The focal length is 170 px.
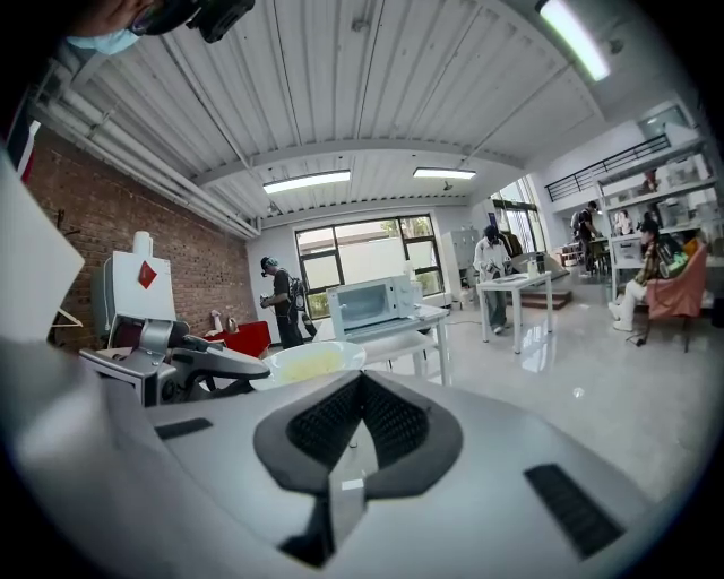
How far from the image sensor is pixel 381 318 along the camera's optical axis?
0.85 meters

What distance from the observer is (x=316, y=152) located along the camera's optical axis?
153.5cm

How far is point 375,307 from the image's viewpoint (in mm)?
901

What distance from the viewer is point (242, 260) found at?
280.9 centimetres

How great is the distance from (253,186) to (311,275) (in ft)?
6.48

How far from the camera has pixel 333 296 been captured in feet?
1.66

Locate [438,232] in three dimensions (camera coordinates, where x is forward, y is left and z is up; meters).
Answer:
(3.590, -1.700, 1.196)

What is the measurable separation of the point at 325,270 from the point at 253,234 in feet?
5.18

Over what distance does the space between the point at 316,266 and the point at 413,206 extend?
2.46 m

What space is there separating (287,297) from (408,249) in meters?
2.86

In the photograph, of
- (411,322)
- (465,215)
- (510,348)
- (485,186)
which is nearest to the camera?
(411,322)

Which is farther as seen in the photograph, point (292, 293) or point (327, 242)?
point (327, 242)

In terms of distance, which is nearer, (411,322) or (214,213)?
(411,322)

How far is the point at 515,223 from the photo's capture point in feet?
12.69

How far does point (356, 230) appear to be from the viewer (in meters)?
3.57

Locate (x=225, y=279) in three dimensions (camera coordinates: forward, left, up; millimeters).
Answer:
(2214, 2116, 81)

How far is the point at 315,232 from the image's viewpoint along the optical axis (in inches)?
136.68

